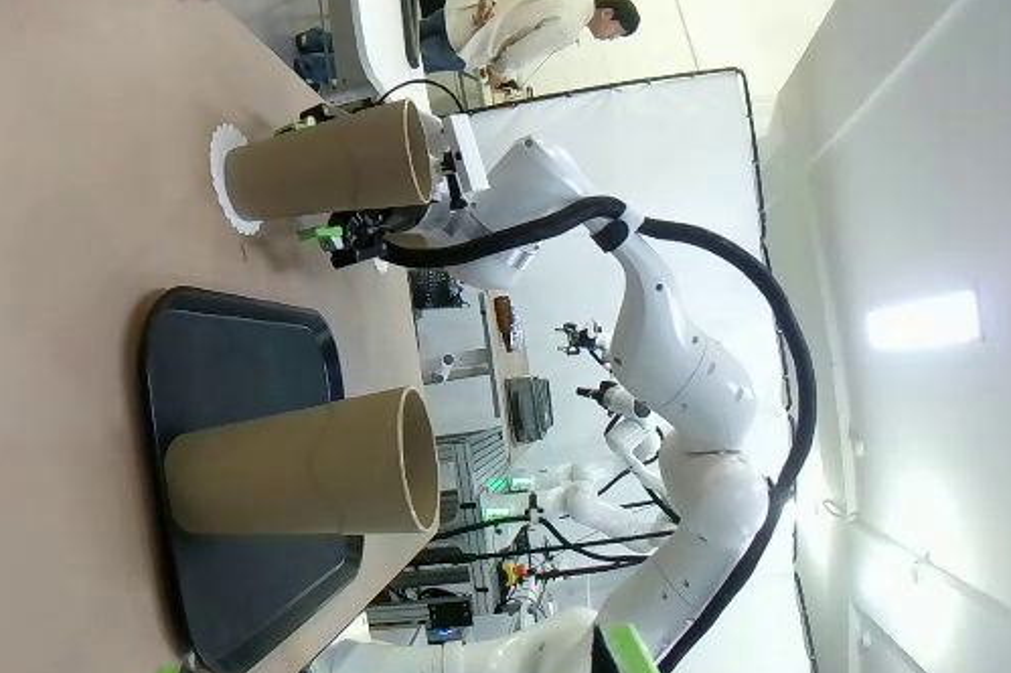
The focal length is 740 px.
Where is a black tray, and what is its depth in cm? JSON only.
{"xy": [223, 357], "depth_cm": 53.5}
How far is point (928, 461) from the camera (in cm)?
250.3
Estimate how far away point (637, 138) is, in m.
3.357
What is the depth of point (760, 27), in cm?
341.1
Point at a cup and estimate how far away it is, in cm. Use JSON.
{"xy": [345, 465], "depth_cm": 38.4}
